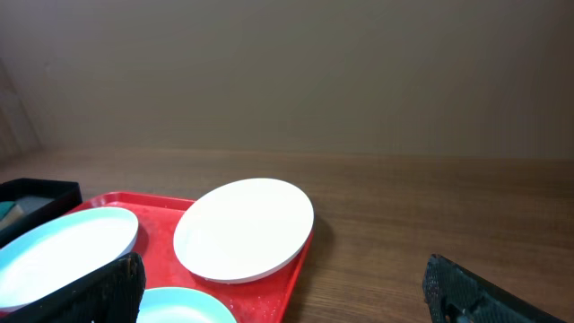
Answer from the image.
Operator: If I wanted my jaws lined up with the smeared turquoise plate @ (172, 304), how far would I slide sideways?
(1) left: 11 centimeters (2) right: 11 centimeters
Robot: 1
Operator: If I wanted my jaws lined up with the red tray @ (256, 300), how far would I slide sideways?
(1) right: 3 centimeters (2) left: 3 centimeters
Robot: 2
Operator: Tell me whether the jaws would still fall short of the red tray @ (256, 300) once pushed 30 centimeters along their axis.
(1) No (2) Yes
Robot: 1
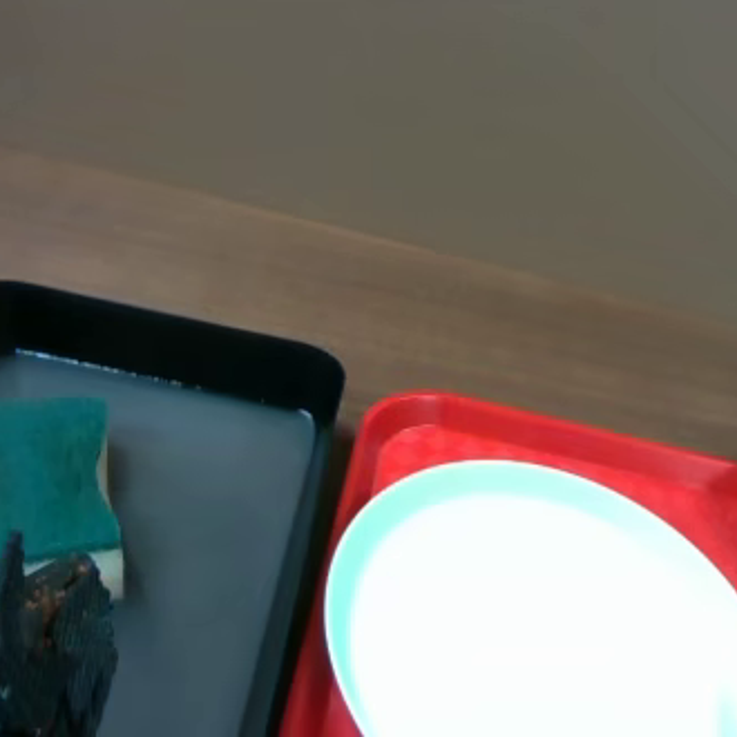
Operator: If I wanted my jaws lined up with the narrow black tray @ (226, 394), how far would I slide sideways?
(1) right: 13 centimeters (2) left: 13 centimeters
Robot: 2
Operator: If I wanted my jaws lined up with the green sponge @ (32, 483), how far would I slide sideways?
(1) left: 16 centimeters (2) right: 16 centimeters
Robot: 1
Operator: Tell me whether the jaws would still fall short of the narrow black tray @ (226, 394) once pushed 40 centimeters along their axis.
(1) No (2) Yes
Robot: 1
